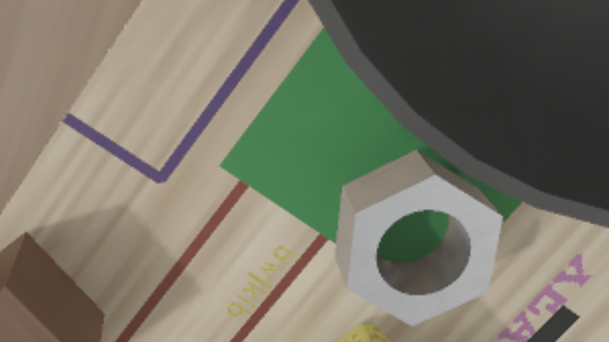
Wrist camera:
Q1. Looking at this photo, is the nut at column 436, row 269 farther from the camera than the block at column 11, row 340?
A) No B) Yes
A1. B

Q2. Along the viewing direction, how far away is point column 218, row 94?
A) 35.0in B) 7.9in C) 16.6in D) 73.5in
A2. B

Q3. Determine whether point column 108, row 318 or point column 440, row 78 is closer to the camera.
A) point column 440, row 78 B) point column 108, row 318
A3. A

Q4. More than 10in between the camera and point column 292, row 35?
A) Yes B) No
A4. B

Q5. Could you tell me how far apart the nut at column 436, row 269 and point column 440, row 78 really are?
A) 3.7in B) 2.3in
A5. B

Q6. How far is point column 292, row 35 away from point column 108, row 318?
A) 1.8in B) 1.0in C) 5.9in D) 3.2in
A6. D

